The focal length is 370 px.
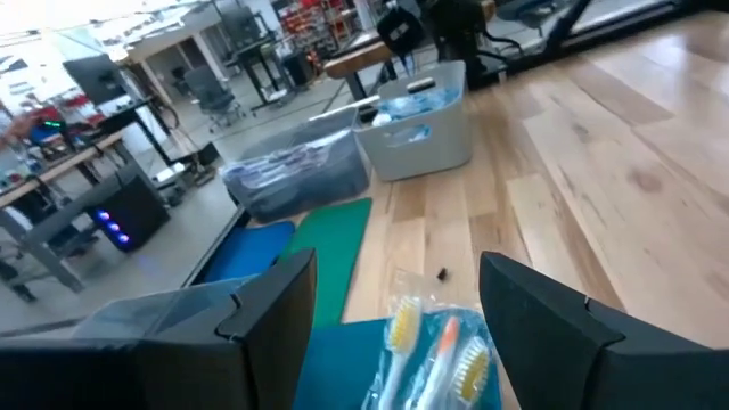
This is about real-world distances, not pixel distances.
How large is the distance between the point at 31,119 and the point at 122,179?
968 millimetres

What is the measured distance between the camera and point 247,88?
17.343 feet

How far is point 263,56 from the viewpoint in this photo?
17.006 ft

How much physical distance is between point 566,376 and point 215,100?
222.78 inches

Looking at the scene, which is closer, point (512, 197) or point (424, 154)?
point (512, 197)

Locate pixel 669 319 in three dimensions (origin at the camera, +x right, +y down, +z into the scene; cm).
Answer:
(17.6, 6.5, 21.2)

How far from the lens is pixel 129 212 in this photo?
3.13 meters

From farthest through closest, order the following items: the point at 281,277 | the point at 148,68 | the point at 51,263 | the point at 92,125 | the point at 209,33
1. the point at 209,33
2. the point at 148,68
3. the point at 92,125
4. the point at 51,263
5. the point at 281,277

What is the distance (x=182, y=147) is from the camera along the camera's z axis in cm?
448.3

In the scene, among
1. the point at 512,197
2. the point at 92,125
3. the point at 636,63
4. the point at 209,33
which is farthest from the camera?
the point at 209,33

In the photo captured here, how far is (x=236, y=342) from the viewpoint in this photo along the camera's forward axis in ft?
0.20

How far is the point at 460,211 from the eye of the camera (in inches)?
14.90

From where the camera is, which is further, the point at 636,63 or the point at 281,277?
the point at 636,63

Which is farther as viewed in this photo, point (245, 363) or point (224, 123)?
point (224, 123)

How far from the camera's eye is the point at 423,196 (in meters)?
0.43

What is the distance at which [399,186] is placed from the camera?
47.3 cm

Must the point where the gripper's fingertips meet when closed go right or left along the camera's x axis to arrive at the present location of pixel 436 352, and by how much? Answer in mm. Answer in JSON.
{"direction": "right", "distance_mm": 23}

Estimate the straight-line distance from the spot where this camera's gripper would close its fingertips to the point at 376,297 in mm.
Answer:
218

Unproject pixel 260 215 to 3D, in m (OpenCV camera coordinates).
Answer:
(-0.151, 0.011, 0.523)

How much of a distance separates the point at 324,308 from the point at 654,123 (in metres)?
0.38

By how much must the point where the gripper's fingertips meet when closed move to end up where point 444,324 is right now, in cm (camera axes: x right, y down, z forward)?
(2.9, 4.0, 7.7)

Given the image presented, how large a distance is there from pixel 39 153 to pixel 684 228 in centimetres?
425.1

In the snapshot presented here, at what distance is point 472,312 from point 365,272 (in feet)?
0.58

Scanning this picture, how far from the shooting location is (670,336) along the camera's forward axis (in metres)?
0.06

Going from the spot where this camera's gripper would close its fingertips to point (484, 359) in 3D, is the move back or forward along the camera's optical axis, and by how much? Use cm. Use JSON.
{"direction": "forward", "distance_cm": 5.3}

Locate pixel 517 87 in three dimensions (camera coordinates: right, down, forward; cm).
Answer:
(24.9, -20.0, 60.6)

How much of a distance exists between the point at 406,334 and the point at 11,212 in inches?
148.55
